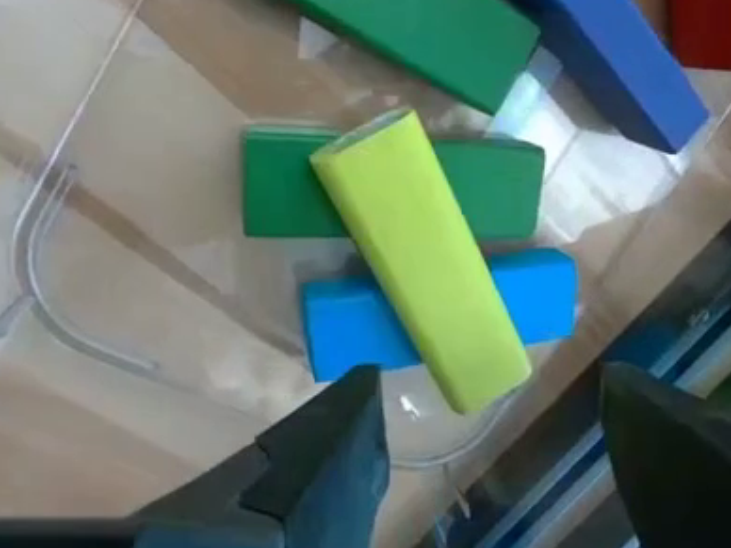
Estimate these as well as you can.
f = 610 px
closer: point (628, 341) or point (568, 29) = point (568, 29)
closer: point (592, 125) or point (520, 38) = point (520, 38)
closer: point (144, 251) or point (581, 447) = point (144, 251)
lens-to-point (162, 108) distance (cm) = 14.8
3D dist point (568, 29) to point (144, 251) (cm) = 11.5
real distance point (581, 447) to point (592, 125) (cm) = 10.4
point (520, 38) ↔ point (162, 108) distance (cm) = 8.4
